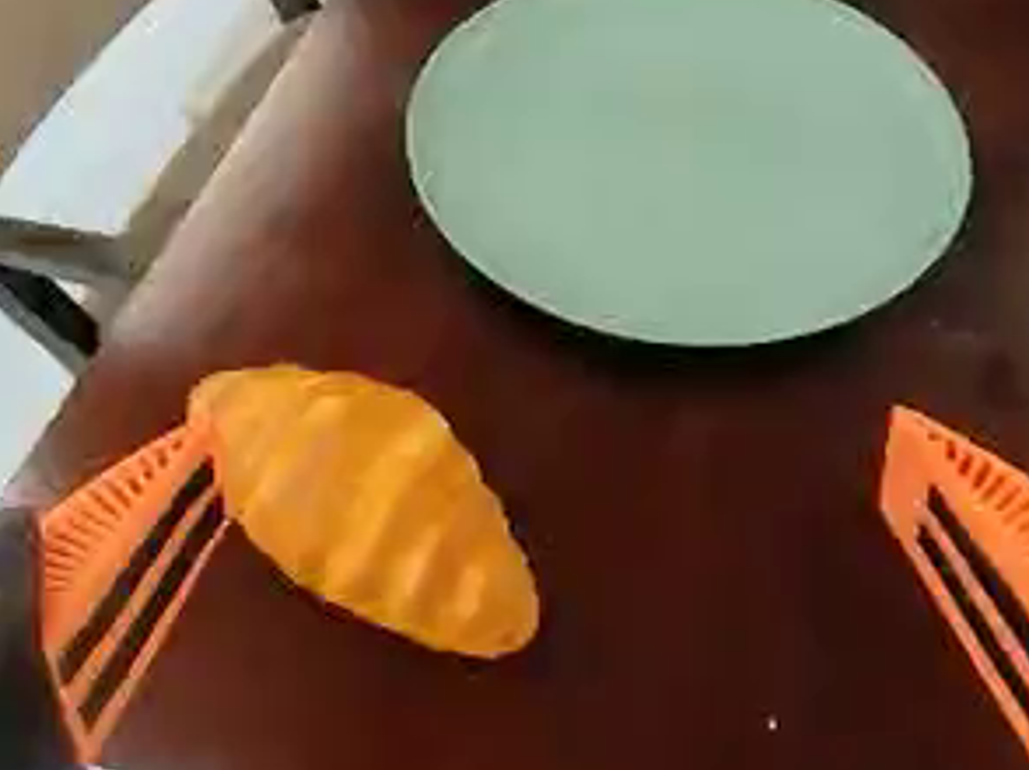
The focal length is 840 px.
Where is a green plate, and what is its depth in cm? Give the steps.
Location: (680, 152)
Edges: (411, 154), (967, 154)
Size in the image = 967 - 411 = 556 px
Real size ≈ 25.2 cm
Depth = focal length * real size / size in the image = 840 * 25.2 / 556 = 38.1 cm
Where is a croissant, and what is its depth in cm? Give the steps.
Location: (348, 477)
Edges: (241, 372), (516, 647)
Size in the image = sqrt((516 - 241)^2 + (647 - 372)^2) = 389 px
Real size ≈ 12.8 cm
Depth = focal length * real size / size in the image = 840 * 12.8 / 389 = 27.6 cm
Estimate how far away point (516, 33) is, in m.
0.442
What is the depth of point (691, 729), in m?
0.246
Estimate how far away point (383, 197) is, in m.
0.386
